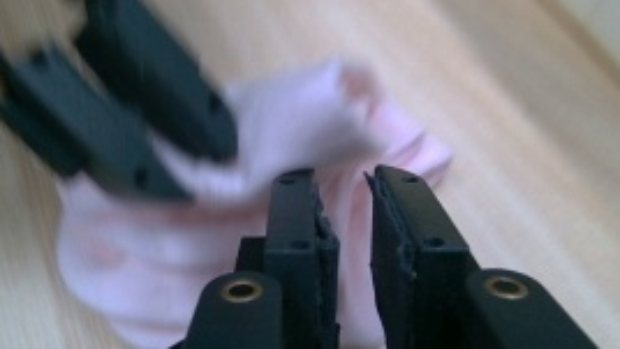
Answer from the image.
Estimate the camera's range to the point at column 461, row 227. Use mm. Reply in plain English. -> The point at column 461, row 227 has a depth from the camera of 142 millimetres.
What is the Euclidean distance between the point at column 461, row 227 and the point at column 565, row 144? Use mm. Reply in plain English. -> The straight-line distance between the point at column 461, row 227 and the point at column 565, row 144 is 49 millimetres.
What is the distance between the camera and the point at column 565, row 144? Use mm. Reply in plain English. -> The estimated depth of the point at column 565, row 144 from the camera is 160 millimetres.
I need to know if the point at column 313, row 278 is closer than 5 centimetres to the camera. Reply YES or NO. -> NO
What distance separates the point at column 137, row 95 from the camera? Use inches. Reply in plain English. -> The z-distance from the camera to the point at column 137, row 95 is 4.2 inches.
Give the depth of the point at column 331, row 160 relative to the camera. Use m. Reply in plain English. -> The camera is separated from the point at column 331, row 160 by 0.099 metres.
